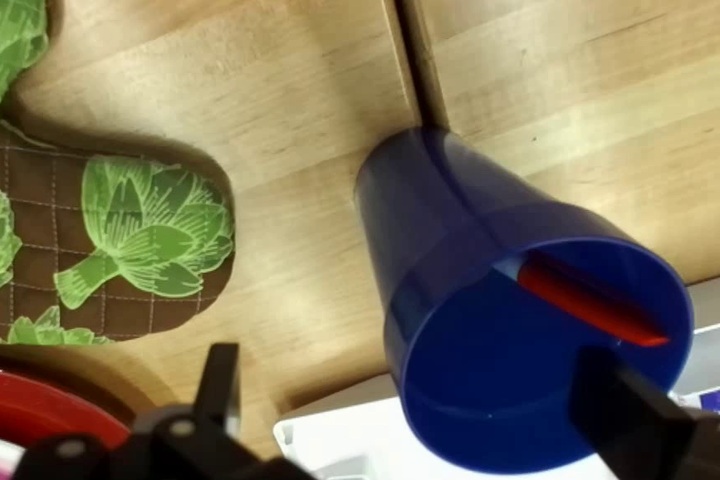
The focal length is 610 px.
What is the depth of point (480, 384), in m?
0.236
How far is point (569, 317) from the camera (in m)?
0.238
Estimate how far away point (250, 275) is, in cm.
32.9
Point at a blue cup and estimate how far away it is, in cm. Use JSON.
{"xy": [482, 343], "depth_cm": 24.5}
